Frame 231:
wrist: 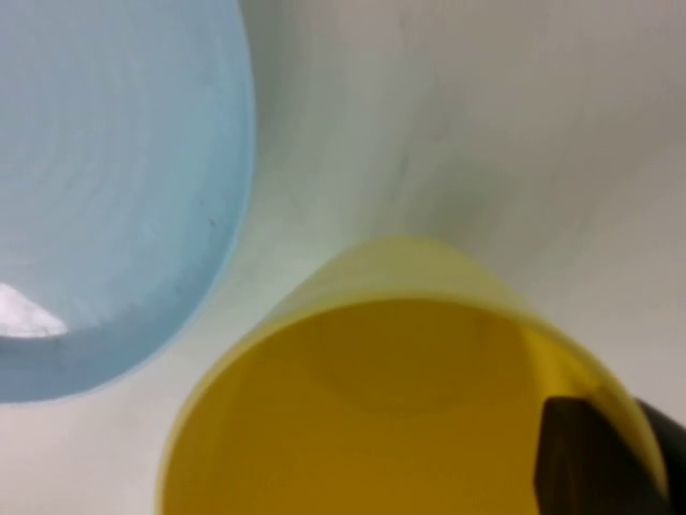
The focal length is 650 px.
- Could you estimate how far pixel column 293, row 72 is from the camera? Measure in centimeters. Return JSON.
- {"result_cm": 20.2}
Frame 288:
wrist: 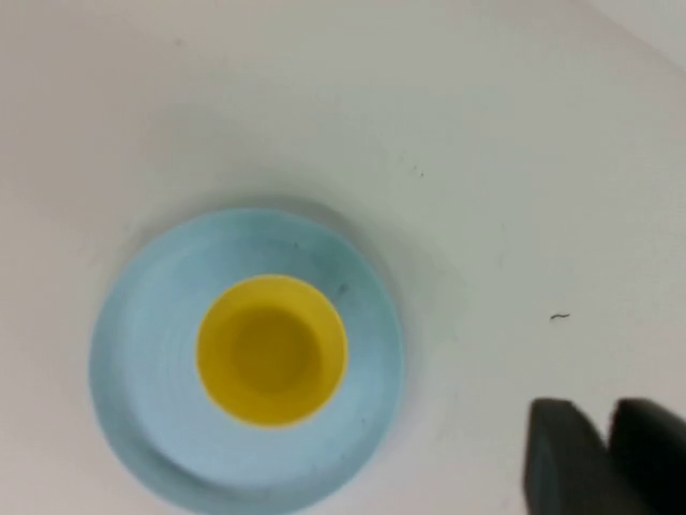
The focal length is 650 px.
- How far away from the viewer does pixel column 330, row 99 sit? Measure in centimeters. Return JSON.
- {"result_cm": 43.2}
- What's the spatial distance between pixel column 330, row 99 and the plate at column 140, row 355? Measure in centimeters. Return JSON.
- {"result_cm": 20.6}
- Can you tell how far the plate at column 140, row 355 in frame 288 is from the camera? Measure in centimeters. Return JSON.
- {"result_cm": 40.5}
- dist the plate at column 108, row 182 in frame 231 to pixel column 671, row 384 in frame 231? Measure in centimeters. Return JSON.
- {"result_cm": 20.0}
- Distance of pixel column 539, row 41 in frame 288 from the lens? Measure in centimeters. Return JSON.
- {"result_cm": 44.9}
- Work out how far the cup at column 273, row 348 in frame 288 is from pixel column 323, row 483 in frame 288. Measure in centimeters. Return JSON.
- {"result_cm": 9.2}
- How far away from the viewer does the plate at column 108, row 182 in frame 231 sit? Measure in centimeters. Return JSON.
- {"result_cm": 22.4}
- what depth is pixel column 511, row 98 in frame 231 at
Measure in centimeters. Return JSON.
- {"result_cm": 19.4}
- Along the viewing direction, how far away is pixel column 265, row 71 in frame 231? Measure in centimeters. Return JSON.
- {"result_cm": 20.3}
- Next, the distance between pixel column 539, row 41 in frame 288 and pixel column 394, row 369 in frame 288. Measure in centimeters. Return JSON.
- {"result_cm": 24.6}
